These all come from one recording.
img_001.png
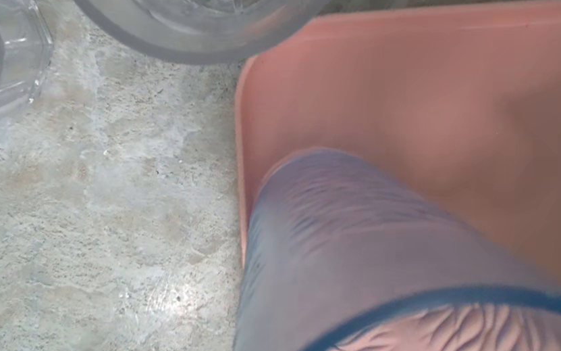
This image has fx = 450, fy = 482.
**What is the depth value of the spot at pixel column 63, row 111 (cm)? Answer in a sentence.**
I'd say 20.3 centimeters.

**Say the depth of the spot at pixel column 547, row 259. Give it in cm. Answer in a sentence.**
The spot at pixel column 547, row 259 sits about 23.0 centimeters away.

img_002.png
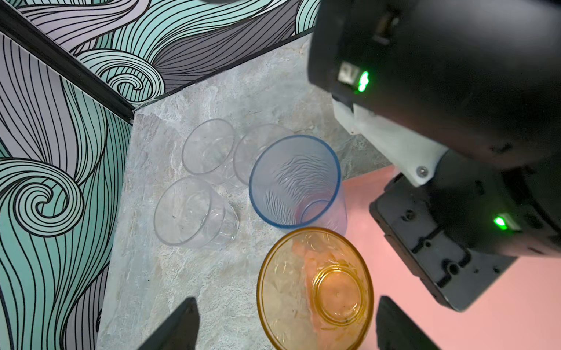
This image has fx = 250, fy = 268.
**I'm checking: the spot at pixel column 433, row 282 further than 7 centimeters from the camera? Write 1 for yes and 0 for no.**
1

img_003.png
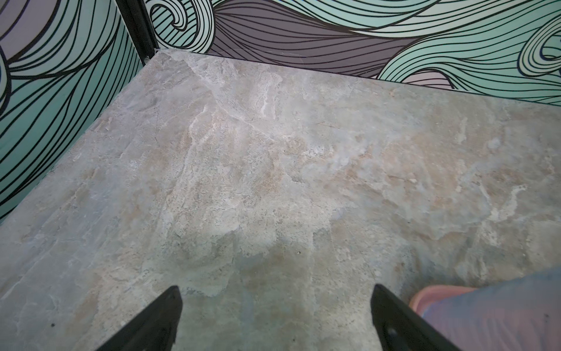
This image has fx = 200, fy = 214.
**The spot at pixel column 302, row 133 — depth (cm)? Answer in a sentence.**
I'd estimate 25.9 centimeters.

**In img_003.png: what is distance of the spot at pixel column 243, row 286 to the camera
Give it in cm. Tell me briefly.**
Approximately 15.6 centimeters.

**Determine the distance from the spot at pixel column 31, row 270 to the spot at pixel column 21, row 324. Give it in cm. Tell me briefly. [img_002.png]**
Best guess: 6.6 centimeters.

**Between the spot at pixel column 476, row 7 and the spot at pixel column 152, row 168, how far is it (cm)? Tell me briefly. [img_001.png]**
About 15.3 centimeters.

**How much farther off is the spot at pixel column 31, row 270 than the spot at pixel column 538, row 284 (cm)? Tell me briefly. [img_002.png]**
Approximately 14.3 centimeters.

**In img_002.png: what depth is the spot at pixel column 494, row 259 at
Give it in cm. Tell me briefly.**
Maybe 12.4 centimeters.

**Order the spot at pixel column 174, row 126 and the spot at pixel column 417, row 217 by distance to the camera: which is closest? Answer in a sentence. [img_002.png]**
The spot at pixel column 417, row 217 is nearer.

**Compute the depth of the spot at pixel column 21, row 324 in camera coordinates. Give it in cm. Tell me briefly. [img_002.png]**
Approximately 35.8 centimeters.

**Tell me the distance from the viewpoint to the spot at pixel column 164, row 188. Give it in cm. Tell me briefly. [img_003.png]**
About 19.7 centimeters from the camera.

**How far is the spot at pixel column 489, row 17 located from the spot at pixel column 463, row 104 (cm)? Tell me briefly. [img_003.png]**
Around 12.9 centimeters, point to point.

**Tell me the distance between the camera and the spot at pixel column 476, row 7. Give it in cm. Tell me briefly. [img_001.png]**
18.8 centimeters, roughly.

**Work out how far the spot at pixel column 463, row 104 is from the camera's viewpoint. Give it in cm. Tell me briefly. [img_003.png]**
About 33.4 centimeters from the camera.

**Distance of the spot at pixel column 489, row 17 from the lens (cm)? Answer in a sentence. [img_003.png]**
The depth is 31.7 centimeters.

